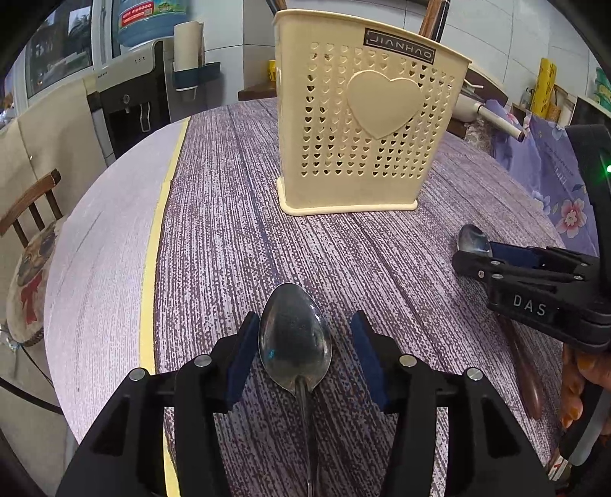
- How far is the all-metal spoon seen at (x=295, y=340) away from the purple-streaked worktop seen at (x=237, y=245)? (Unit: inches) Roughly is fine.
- 4 inches.
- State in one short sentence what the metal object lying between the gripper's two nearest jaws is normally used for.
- It is normally used for eating, stirring or serving food.
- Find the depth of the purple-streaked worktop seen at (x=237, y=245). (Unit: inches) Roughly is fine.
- 7 inches.
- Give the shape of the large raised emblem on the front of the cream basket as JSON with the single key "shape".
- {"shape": "heart"}
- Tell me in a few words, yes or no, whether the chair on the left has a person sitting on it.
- No, the chair is empty.
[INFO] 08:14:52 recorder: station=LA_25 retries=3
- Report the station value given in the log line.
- LA_25
